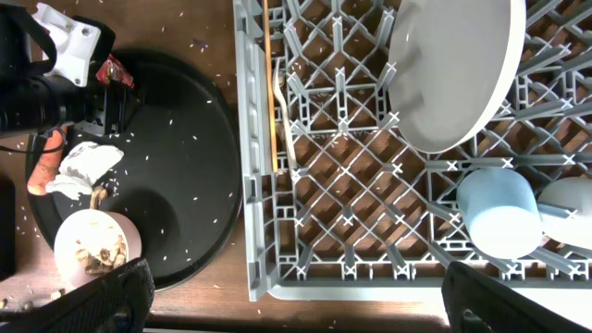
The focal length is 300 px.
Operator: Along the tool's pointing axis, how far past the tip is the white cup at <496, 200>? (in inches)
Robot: 7.1
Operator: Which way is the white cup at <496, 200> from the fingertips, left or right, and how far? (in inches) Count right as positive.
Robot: 7.8
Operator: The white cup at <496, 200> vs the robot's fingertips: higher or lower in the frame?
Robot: higher
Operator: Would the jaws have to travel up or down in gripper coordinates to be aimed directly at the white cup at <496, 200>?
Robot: down
